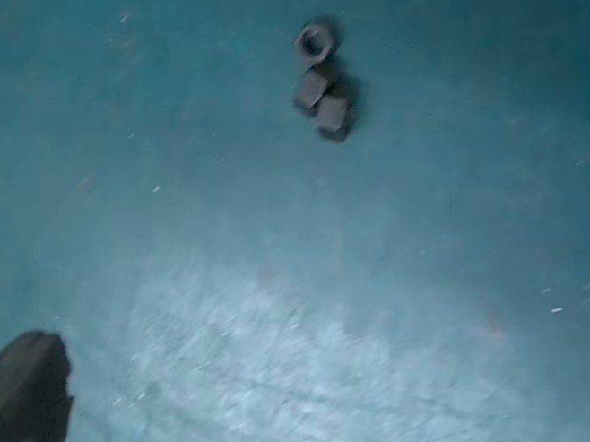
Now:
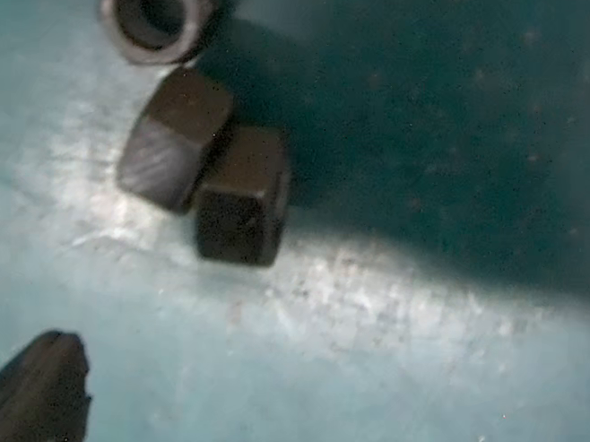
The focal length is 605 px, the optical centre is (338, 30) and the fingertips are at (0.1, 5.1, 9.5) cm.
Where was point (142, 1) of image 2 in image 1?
[308, 40]
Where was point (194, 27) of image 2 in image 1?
[326, 50]
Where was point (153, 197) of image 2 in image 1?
[299, 107]
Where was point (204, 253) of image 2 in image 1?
[318, 136]
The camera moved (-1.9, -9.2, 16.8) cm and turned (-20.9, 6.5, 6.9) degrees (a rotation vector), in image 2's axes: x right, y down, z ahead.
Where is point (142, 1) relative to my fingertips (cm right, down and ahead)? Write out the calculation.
In image 1: (308, 40)
Lens distortion: small
Without the rotation = (308, 40) rotated by (20.9, -6.5, -6.9) degrees = (221, -182)
Shift in y = -182 - 1 = -183 px
Pixels from centre = -182 - 30 = -212 px
Depth = (focal length · move down - pixels from centre · move ahead) / shift = (605 · (-9.2) - (-212) · 16.8) / (-183) = (-5566 - (-3561.6)) / (-183) = -2004.4 / (-183) = 11.0 cm
Right of the camera = (x - centre x) · depth / focal length = (142 - 338) · 11.0 / 605 = -3.6 cm
Down from the camera = (y - centre y) · depth / focal length = (1 - 30) · 11.0 / 605 = -0.5 cm
From the fingertips = (right, down, depth) - fingertips = (-3.6, -0.5, 11.0) - (0.1, 5.1, 9.5) = (-3.7, -5.6, 1.5) cm
If I closed now, would that point be between the fingertips? no
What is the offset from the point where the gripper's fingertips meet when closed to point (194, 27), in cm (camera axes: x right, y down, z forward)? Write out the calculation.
In image 1: (326, 50)
Lens distortion: small
Without the rotation = (326, 50) rotated by (20.9, -6.5, -6.9) degrees = (242, -173)
Shift in y = -173 - 27 = -200 px
Pixels from centre = -173 - 30 = -203 px
Depth = (focal length · move down - pixels from centre · move ahead) / shift = (605 · (-9.2) - (-203) · 16.8) / (-200) = (-5566 - (-3410.4)) / (-200) = -2155.6 / (-200) = 10.8 cm
Right of the camera = (x - centre x) · depth / focal length = (194 - 338) · 10.8 / 605 = -2.6 cm
Down from the camera = (y - centre y) · depth / focal length = (27 - 30) · 10.8 / 605 = -0.1 cm
From the fingertips = (right, down, depth) - fingertips = (-2.6, -0.1, 10.8) - (0.1, 5.1, 9.5) = (-2.7, -5.2, 1.3) cm
If I closed now, would that point be between the fingertips? no
